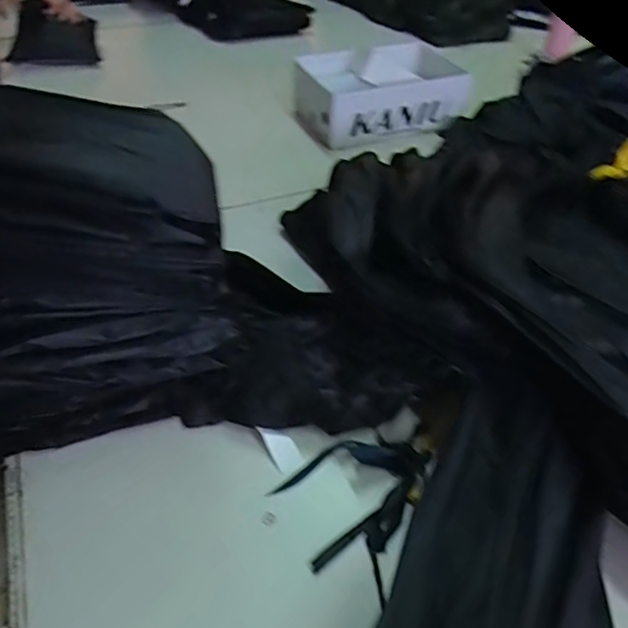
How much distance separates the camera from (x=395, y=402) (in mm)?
630

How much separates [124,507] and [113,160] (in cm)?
37.3

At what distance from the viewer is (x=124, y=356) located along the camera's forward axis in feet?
1.905

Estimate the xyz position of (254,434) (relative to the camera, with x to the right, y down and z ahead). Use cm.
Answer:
(-7.1, 14.4, 64.3)

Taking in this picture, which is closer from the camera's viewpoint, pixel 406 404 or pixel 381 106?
pixel 406 404

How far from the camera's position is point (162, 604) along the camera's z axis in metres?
0.517

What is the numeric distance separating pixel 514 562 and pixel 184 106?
1.392 m

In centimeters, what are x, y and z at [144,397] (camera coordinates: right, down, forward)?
(-20.2, 10.0, 63.7)

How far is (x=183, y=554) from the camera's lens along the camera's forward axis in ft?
1.802

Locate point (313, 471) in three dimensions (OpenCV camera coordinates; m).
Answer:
(0.000, 0.180, 0.613)

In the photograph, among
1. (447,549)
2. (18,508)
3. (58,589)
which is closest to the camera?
(447,549)

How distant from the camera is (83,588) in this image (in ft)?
1.700

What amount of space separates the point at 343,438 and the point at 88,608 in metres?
0.312

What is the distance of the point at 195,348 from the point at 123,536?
0.208 meters

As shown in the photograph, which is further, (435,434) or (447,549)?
(435,434)

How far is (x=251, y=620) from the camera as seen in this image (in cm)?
50.8

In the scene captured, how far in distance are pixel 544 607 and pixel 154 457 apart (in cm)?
42.2

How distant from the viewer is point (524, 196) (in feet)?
2.507

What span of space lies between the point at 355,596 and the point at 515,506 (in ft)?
0.572

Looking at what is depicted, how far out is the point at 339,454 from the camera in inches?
24.78

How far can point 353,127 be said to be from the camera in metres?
1.229

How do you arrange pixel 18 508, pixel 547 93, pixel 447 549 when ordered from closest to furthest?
pixel 447 549, pixel 18 508, pixel 547 93
